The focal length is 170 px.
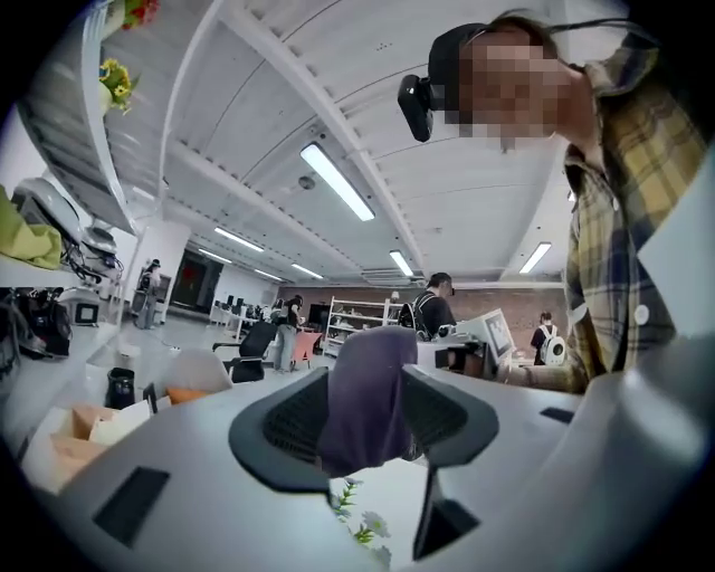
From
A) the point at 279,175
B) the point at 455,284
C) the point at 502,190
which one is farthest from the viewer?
the point at 455,284

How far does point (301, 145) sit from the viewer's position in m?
1.598

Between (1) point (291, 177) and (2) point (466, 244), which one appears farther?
(2) point (466, 244)

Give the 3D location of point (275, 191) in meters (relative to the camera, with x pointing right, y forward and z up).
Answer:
(-1.420, 2.416, 1.547)

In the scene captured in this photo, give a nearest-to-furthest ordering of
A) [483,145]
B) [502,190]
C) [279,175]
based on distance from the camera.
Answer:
1. [483,145]
2. [502,190]
3. [279,175]

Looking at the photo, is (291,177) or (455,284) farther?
(455,284)

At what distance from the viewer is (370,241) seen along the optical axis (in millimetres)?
3605

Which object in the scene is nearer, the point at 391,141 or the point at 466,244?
the point at 391,141

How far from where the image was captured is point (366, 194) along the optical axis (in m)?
2.308

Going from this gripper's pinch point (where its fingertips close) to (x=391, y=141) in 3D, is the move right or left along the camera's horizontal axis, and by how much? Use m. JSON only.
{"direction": "right", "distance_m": 0.312}

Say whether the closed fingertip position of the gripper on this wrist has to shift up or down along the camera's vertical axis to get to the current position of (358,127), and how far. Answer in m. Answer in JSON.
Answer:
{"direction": "up", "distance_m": 1.662}

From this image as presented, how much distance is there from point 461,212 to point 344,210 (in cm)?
189.1

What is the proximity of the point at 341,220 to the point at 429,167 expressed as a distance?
1.804 meters

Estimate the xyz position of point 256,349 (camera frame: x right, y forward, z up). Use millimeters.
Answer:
(-1140, 1603, -701)

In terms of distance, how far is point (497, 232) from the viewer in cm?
240.5

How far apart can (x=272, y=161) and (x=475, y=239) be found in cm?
355.7

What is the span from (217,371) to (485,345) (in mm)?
1244

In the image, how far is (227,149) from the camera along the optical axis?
5.096ft

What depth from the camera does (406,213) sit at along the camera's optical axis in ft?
8.389

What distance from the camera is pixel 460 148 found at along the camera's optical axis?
132.4 cm

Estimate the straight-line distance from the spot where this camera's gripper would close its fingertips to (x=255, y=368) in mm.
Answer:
1992

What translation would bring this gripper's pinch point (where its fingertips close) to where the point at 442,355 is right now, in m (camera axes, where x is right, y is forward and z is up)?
(0.090, 0.072, -0.032)

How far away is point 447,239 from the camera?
9.779 ft

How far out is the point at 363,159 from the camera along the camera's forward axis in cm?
152.5

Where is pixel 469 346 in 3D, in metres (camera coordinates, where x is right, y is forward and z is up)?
(0.137, 0.185, -0.078)

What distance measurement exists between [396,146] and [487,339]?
6.780 ft

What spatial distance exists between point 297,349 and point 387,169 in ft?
11.072
